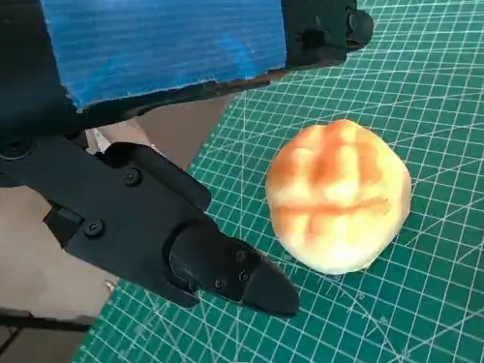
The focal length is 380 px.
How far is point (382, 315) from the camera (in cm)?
18.2
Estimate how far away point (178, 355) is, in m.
0.213
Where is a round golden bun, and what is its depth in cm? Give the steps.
Pixel: (337, 195)
Endpoints: (286, 249), (384, 142)
Size in the image = √((384 - 286)² + (249 - 142)²) = 145 px
Actual size ≈ 7.4 cm
Depth = focal length × actual size / size in the image = 380 × 7.4 / 145 = 19.4 cm
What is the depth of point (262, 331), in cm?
20.1
